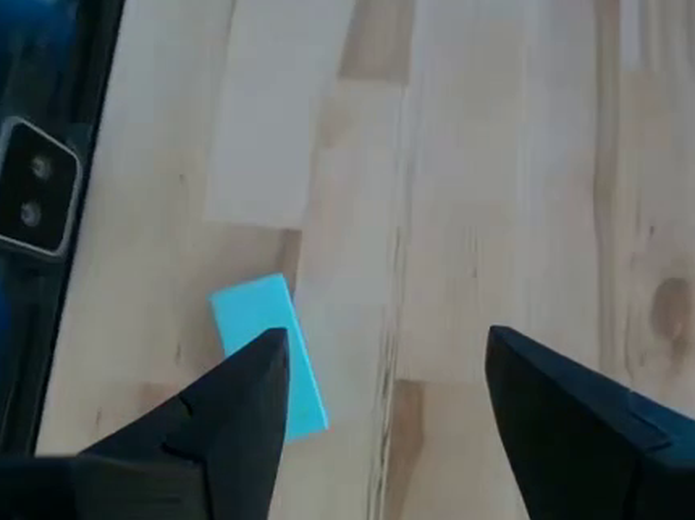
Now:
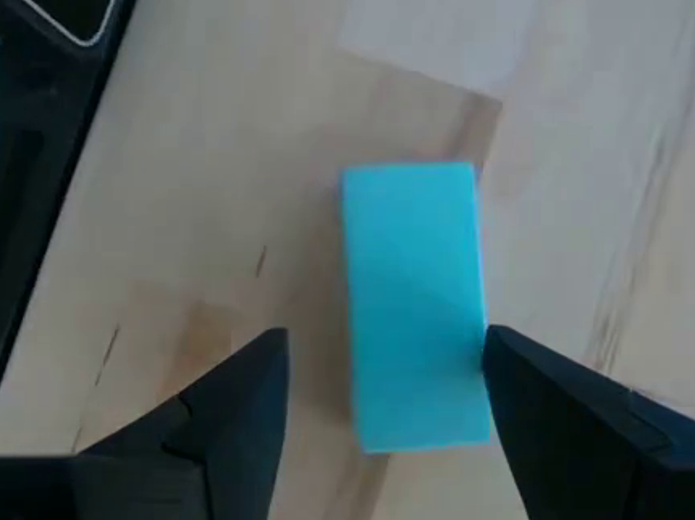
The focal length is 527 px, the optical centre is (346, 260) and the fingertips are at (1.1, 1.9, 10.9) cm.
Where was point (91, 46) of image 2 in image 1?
[58, 254]
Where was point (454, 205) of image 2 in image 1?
[277, 304]
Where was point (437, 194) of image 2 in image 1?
[265, 299]
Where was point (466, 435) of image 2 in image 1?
[314, 423]
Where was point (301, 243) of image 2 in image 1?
[197, 338]
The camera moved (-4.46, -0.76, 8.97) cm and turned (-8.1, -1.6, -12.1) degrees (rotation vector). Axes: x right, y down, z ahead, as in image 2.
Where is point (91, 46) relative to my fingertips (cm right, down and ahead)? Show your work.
In image 1: (58, 254)
Lens distortion: small
Corrected for the turn = (58, 254) rotated by (8.1, 1.6, 12.1) degrees = (87, 121)
Parallax in y = 121 - 46 = 75 px
Pixels from centre = 121 - 260 = -139 px
Depth = (focal length · move down - pixels from centre · move ahead) / parallax = (527 · (-0.76) - (-139) · 8.97) / 75 = (-400.52 - (-1246.83)) / 75 = 846.31 / 75 = 11.3 cm
Right of the camera = (x - centre x) · depth / focal length = (91 - 346) · 11.3 / 527 = -5.5 cm
Down from the camera = (y - centre y) · depth / focal length = (46 - 260) · 11.3 / 527 = -4.6 cm
Offset = (right, down, depth) - fingertips = (-5.5, -4.6, 11.3) - (1.1, 1.9, 10.9) = (-6.6, -6.5, 0.4) cm
Is that point where the fingertips would close? no
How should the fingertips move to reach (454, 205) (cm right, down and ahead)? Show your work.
In image 1: (277, 304)
Lens distortion: small
Corrected for the turn = (277, 304) rotated by (8.1, 1.6, 12.1) degrees = (292, 216)
Parallax in x = 292 - 454 = -162 px
Pixels from centre = 292 - 346 = -54 px
Depth = (focal length · move right - pixels from centre · move ahead) / parallax = (527 · (-4.46) - (-54) · 8.97) / (-162) = (-2350.42 - (-484.38)) / (-162) = -1866.04 / (-162) = 11.5 cm
Right of the camera = (x - centre x) · depth / focal length = (454 - 346) · 11.5 / 527 = 2.4 cm
Down from the camera = (y - centre y) · depth / focal length = (205 - 260) · 11.5 / 527 = -1.2 cm
Offset = (right, down, depth) - fingertips = (2.4, -1.2, 11.5) - (1.1, 1.9, 10.9) = (1.3, -3.1, 0.6) cm
Is that point where the fingertips would close? no
